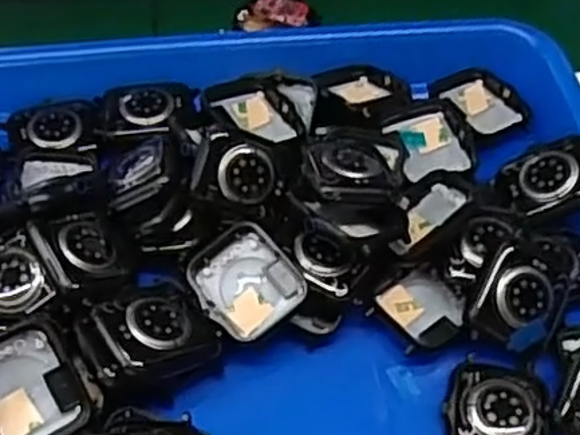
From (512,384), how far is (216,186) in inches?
5.38

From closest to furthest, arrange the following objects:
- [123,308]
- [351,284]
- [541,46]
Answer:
[123,308]
[351,284]
[541,46]

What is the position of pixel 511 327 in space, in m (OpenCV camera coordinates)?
(0.084, 0.042, 0.316)

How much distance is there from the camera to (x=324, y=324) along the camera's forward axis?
0.324 metres

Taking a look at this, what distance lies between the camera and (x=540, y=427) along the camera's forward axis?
0.988 ft

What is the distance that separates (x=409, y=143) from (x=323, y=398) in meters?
0.128

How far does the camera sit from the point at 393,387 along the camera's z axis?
1.044 feet

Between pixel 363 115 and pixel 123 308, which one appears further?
pixel 363 115

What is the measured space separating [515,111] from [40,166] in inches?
8.88

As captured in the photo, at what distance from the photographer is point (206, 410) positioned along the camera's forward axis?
1.000ft

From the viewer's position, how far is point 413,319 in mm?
330

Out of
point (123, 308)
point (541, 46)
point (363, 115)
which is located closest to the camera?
point (123, 308)

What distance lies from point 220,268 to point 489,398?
0.113 metres

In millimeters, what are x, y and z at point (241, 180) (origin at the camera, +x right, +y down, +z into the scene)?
(-20, -15, 331)

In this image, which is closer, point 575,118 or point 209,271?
point 209,271

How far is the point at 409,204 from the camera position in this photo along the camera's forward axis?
0.353 m

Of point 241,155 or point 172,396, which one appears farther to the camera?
point 241,155

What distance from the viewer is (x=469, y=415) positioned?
0.981 feet

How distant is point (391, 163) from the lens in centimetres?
35.1

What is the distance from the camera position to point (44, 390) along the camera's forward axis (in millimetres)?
280

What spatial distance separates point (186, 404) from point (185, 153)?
10.3 centimetres

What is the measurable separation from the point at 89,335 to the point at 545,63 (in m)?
0.255

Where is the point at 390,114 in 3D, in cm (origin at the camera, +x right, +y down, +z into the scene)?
(4.5, -4.6, 37.6)
